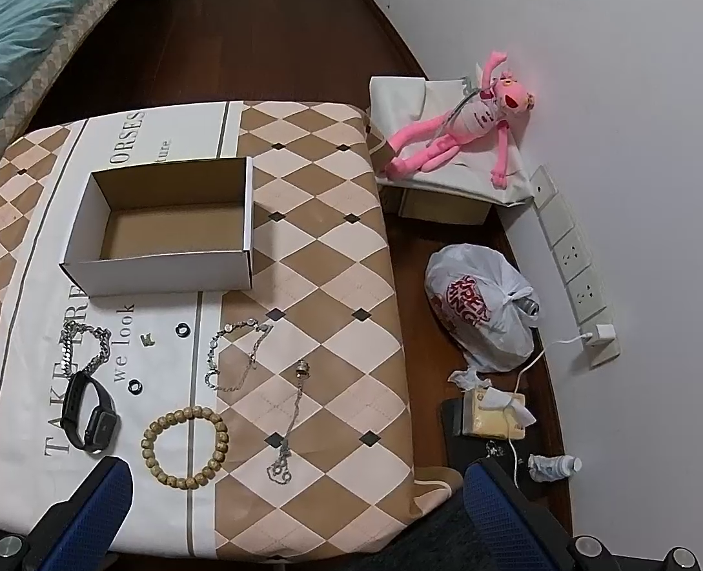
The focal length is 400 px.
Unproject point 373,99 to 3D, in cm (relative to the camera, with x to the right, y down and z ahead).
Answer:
(7.3, -51.4, 101.4)

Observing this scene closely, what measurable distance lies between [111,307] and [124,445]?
14.3 centimetres

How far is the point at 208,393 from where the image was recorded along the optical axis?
0.331 m

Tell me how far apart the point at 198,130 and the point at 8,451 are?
461mm

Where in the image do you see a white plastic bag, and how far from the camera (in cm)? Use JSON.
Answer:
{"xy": [485, 309], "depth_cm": 74.5}

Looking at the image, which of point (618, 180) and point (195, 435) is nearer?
point (195, 435)

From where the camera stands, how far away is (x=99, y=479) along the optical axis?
7.6 centimetres

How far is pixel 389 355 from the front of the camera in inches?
14.93

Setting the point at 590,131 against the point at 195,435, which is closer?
the point at 195,435

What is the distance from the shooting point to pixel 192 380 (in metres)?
0.334

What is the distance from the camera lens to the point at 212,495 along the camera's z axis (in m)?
0.289

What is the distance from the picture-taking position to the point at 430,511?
1.133 ft

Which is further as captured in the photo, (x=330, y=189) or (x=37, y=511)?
(x=330, y=189)

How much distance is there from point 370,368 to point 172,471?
20.5 centimetres

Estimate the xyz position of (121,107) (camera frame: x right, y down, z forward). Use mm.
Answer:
(-772, -669, 1140)

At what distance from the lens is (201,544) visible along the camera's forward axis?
265 mm

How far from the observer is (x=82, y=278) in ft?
1.036

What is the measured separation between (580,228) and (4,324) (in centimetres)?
95.1
